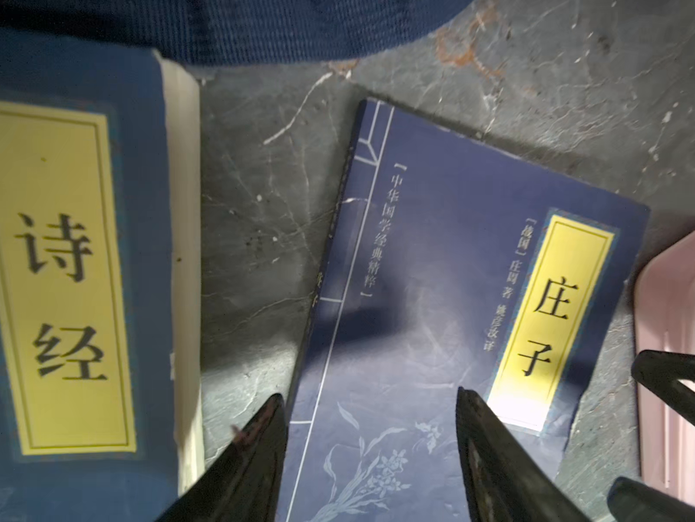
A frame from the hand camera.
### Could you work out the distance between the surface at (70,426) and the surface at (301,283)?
They're about 7.4 cm apart.

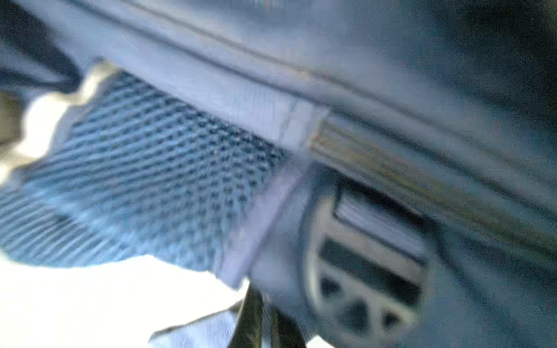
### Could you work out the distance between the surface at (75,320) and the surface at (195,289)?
They're about 8.2 cm apart.

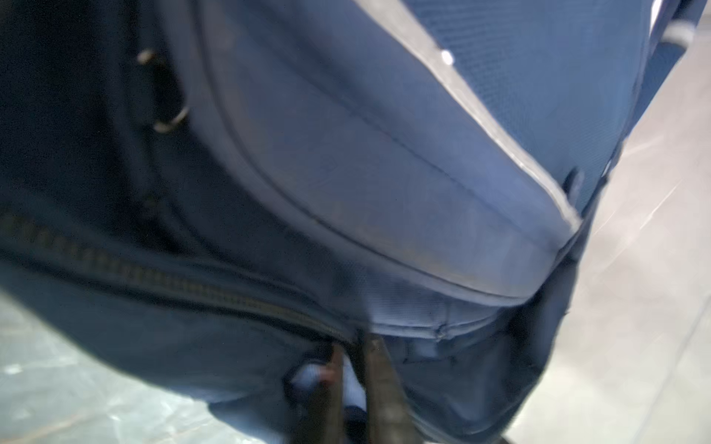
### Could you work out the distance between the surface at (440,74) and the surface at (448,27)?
They're about 1.1 cm apart.

